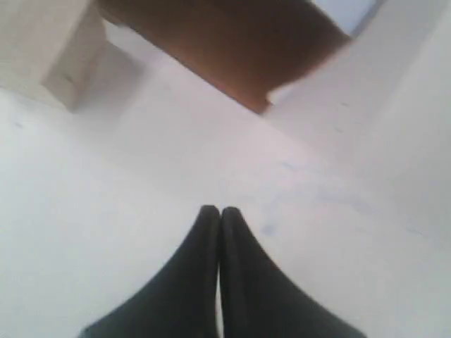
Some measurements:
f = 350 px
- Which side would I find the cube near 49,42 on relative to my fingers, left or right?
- left
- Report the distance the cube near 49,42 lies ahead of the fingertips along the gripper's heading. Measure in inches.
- 4.1 inches
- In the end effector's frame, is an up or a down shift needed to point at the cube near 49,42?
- up
